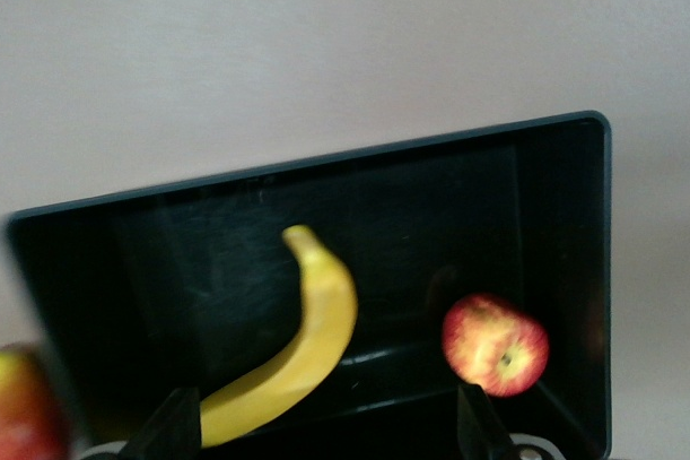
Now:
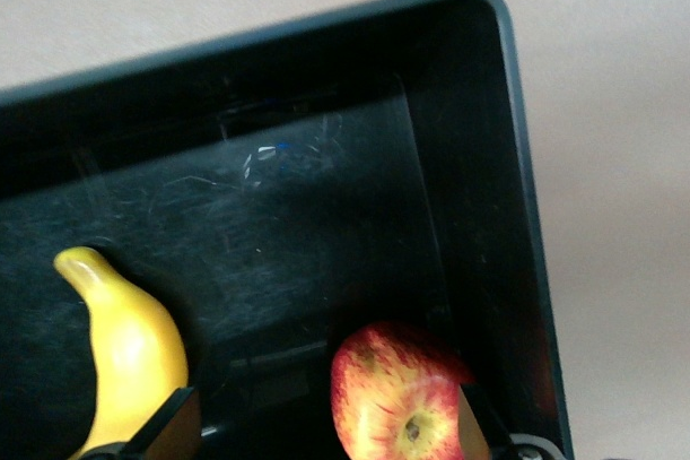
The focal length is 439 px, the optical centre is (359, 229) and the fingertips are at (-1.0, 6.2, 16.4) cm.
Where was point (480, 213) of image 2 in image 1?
[567, 227]
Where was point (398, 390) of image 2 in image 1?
[502, 333]
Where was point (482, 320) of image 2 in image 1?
[553, 296]
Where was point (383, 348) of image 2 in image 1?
[488, 307]
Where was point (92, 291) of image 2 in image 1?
[307, 253]
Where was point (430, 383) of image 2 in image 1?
[522, 330]
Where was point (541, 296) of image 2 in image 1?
[605, 279]
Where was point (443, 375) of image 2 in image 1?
[529, 326]
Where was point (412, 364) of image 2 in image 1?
[510, 318]
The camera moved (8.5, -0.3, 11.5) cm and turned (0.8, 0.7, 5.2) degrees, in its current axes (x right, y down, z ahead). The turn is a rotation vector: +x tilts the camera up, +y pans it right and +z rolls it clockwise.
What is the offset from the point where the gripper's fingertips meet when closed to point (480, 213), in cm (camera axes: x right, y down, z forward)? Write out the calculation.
Match in image 1: (567, 227)
Lens distortion: small
Corrected for the turn = (567, 227) rotated by (-0.8, -0.7, -5.2) degrees = (560, 215)
Shift in x = 560 − 480 = 80 px
Pixels from centre = 560 − 359 = 201 px
Depth = (focal length × move right − pixels from centre × move ahead) ÷ shift = (439 × 8.5 − 201 × 11.5) ÷ 80 = (3731.5 − 2311.5) ÷ 80 = 1420 ÷ 80 = 17.8 cm
Right of the camera = (x − centre x) × depth ÷ focal length = (480 − 359) × 17.8 ÷ 439 = 4.9 cm
Down from the camera = (y − centre y) × depth ÷ focal length = (213 − 229) × 17.8 ÷ 439 = -0.6 cm
From the fingertips = (right, down, depth) − fingertips = (4.9, -0.6, 17.8) − (-1.0, 6.2, 16.4) = (5.9, -6.8, 1.4) cm
Between the fingers? no
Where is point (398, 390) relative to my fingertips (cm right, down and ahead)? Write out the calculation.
Match in image 1: (502, 333)
Lens distortion: small
Corrected for the turn = (502, 333) rotated by (-0.8, -0.7, -5.2) degrees = (506, 326)
Shift in x = 506 − 398 = 108 px
Pixels from centre = 506 − 359 = 147 px
Depth = (focal length × move right − pixels from centre × move ahead) ÷ shift = (439 × 8.5 − 147 × 11.5) ÷ 108 = (3731.5 − 1690.5) ÷ 108 = 2041 ÷ 108 = 18.9 cm
Right of the camera = (x − centre x) × depth ÷ focal length = (398 − 359) × 18.9 ÷ 439 = 1.7 cm
Down from the camera = (y − centre y) × depth ÷ focal length = (390 − 229) × 18.9 ÷ 439 = 6.9 cm
From the fingertips = (right, down, depth) − fingertips = (1.7, 6.9, 18.9) − (-1.0, 6.2, 16.4) = (2.7, 0.7, 2.5) cm
Between the fingers? no
